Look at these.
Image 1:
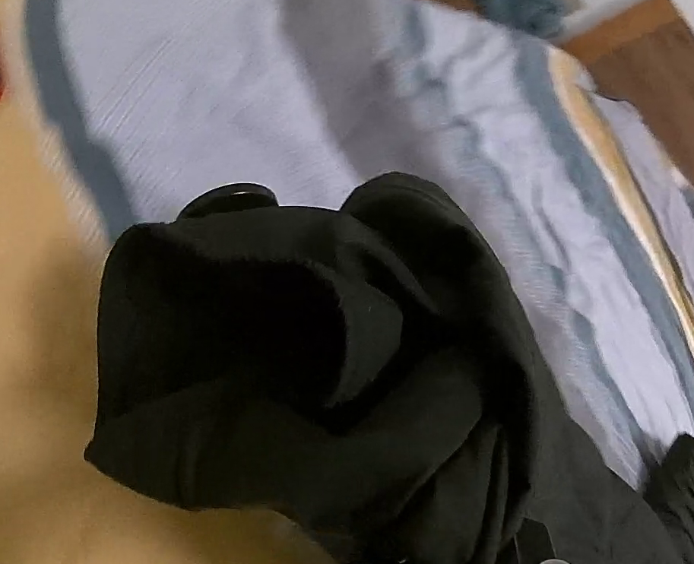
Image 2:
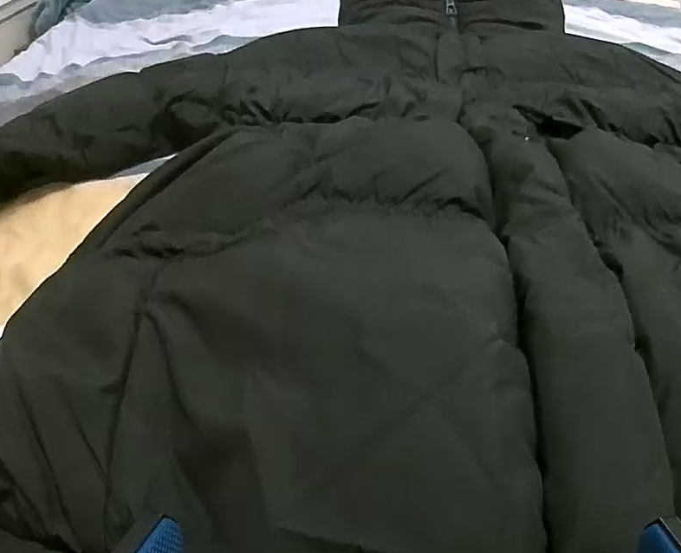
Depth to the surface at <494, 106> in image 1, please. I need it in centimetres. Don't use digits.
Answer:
fifty-nine centimetres
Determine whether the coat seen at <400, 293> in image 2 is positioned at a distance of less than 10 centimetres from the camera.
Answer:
no
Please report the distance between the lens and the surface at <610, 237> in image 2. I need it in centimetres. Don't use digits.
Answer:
twenty-four centimetres
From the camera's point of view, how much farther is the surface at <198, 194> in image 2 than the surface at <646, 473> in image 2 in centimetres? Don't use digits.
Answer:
fifteen centimetres
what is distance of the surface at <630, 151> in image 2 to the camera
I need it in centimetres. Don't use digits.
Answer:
twenty-nine centimetres
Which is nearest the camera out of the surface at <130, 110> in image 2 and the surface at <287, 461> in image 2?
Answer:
the surface at <287, 461> in image 2
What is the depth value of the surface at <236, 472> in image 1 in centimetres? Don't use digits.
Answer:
ten centimetres
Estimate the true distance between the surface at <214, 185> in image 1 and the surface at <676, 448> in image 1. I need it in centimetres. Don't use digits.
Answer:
fifty-six centimetres
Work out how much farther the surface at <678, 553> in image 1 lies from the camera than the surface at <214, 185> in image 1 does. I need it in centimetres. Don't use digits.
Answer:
nine centimetres
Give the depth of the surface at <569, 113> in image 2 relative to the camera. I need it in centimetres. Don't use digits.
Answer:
thirty-eight centimetres
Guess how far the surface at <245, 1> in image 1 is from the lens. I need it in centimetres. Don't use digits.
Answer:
thirty-one centimetres
